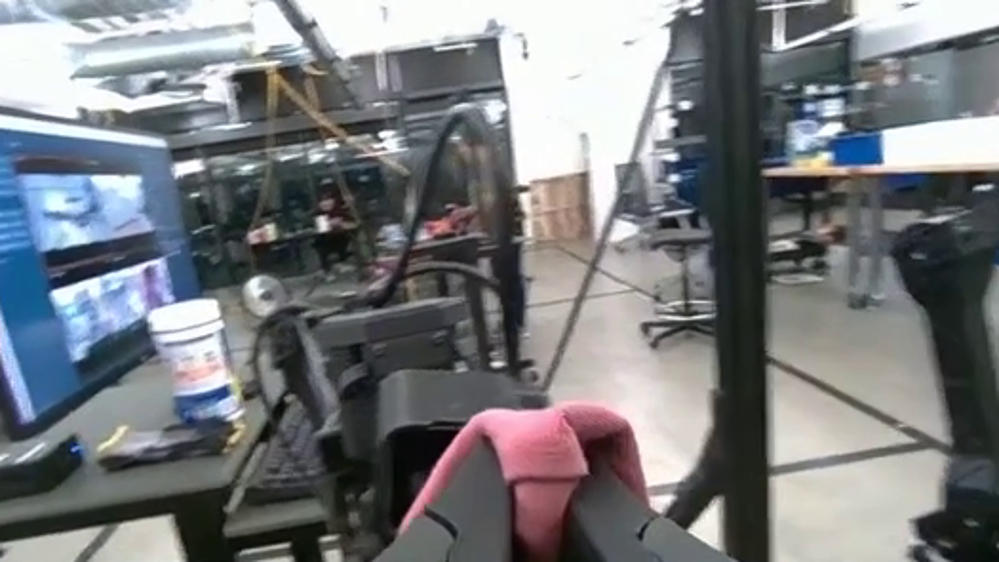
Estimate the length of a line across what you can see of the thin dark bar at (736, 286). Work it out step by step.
Actual size ≈ 4.0 cm
Edge pixels: (716, 287), (766, 285)
Apparent size = √((766 − 716)² + (287 − 285)²) = 50 px
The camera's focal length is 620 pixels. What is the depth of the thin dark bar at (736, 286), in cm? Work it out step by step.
Depth = focal length × actual size ÷ apparent size = 620 × 4.0 ÷ 50 = 49.6 cm
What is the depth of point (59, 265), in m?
0.931
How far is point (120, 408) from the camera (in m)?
1.185
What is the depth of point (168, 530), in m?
2.920
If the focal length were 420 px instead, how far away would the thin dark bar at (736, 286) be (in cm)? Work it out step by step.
Depth = focal length × actual size ÷ apparent size = 420 × 4.0 ÷ 50 = 33.6 cm
